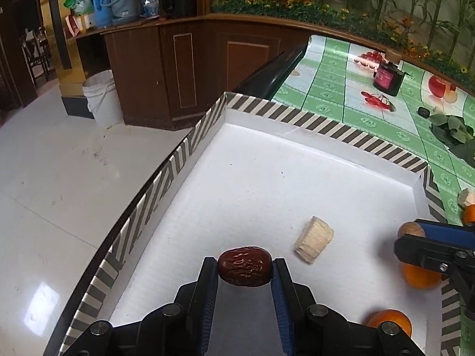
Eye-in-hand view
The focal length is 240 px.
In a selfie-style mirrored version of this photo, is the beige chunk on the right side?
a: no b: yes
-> a
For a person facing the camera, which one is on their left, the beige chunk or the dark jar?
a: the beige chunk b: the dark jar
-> b
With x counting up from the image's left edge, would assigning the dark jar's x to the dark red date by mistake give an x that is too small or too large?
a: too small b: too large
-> b
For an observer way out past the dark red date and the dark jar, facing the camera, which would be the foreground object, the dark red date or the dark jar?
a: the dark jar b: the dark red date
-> a
